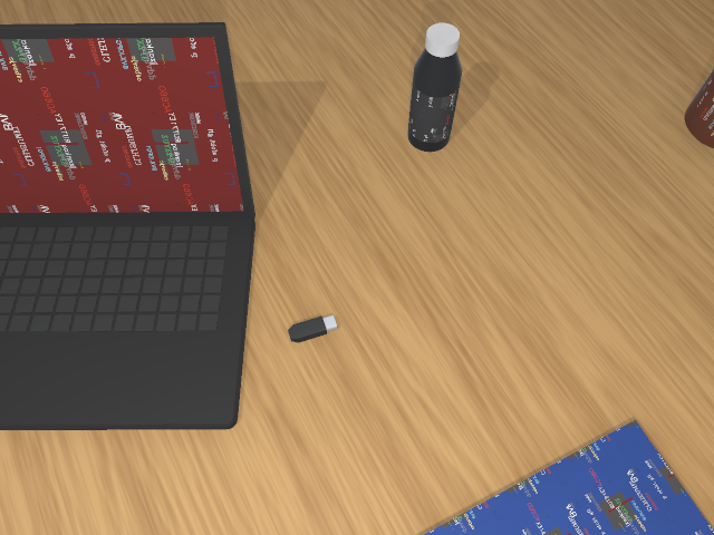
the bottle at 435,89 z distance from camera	573mm
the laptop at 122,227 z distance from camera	594mm
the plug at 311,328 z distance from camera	542mm
